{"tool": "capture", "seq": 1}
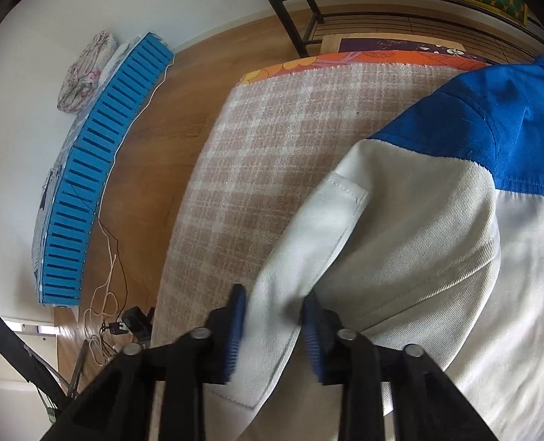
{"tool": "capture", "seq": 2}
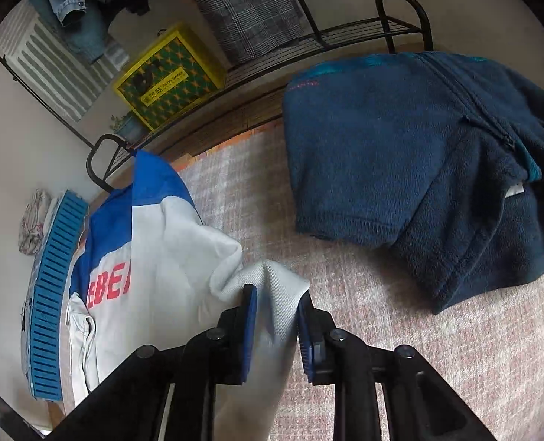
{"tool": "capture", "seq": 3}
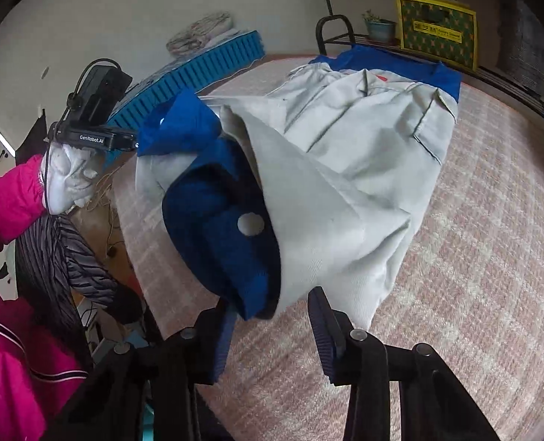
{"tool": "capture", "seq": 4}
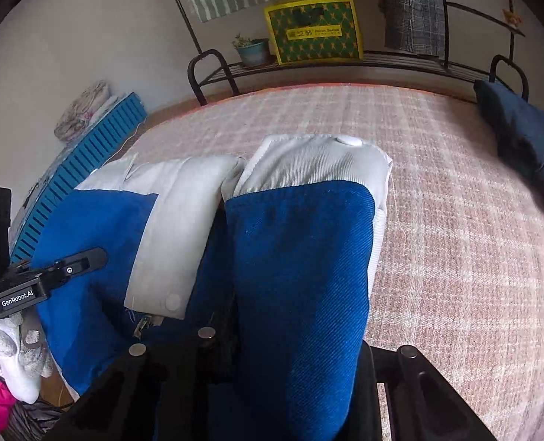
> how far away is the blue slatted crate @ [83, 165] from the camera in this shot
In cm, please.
Estimated at 126.6 cm.
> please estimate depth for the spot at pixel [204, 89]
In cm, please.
Roughly 147.1 cm.
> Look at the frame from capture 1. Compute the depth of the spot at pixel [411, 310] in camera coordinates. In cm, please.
I'd estimate 8.6 cm.
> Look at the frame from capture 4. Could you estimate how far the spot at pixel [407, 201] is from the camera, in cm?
The camera is 18.4 cm from the spot at pixel [407, 201].
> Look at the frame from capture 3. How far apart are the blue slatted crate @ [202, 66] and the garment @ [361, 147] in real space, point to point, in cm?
Best guess: 192.1 cm.
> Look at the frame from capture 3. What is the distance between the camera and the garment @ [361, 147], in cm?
Around 22.6 cm.
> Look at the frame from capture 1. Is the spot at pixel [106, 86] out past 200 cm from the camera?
No
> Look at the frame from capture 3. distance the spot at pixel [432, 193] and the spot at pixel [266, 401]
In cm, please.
They're about 22.4 cm apart.
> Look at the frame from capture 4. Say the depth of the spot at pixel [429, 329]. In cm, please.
11.9 cm from the camera.
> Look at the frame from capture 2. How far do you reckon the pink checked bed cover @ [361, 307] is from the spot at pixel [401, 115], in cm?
About 14.6 cm apart.
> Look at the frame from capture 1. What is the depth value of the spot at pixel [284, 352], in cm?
Roughly 10.2 cm from the viewpoint.
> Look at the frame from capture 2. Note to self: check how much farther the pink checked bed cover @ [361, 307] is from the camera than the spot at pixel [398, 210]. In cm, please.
by 2.6 cm
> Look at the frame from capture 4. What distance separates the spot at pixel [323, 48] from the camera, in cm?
The depth is 67.8 cm.
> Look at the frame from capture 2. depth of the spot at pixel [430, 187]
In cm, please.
Around 11.7 cm.
